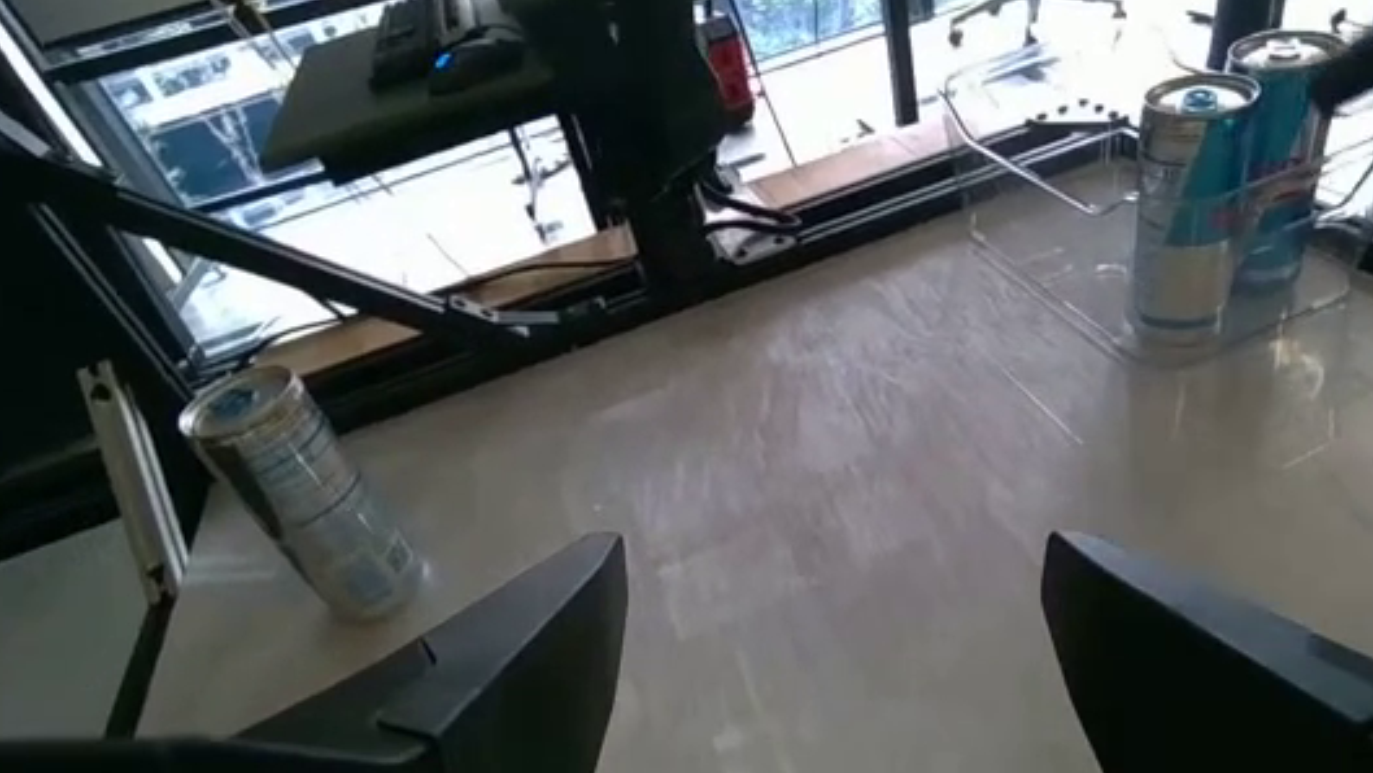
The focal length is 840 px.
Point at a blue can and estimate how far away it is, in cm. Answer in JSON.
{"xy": [1278, 58], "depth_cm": 42.4}
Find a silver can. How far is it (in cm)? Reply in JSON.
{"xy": [258, 431], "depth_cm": 36.9}
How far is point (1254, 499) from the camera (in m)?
0.392
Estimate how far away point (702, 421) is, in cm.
52.3
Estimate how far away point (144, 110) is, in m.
2.784
